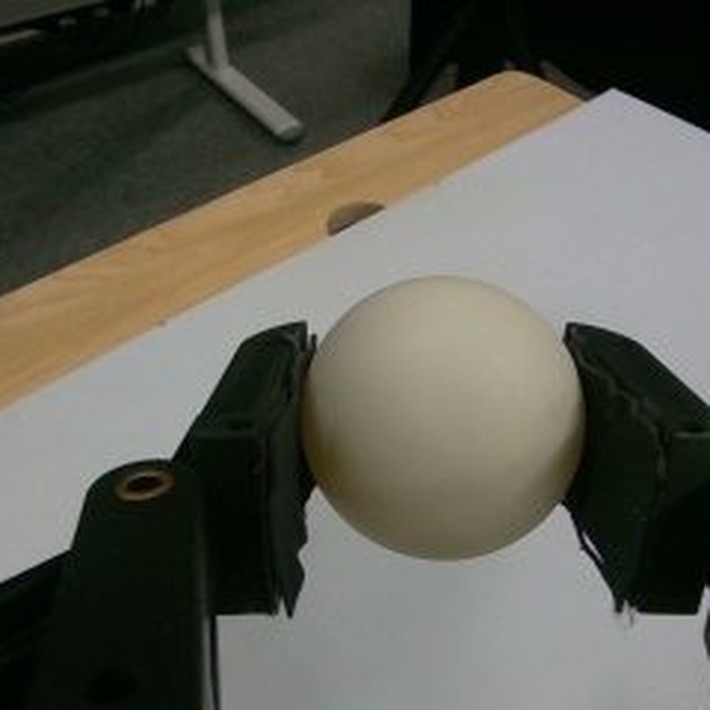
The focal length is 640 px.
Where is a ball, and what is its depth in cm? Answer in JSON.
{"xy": [442, 400], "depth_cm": 8.3}
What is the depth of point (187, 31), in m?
1.853
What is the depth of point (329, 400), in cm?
8.9
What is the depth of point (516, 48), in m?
1.367
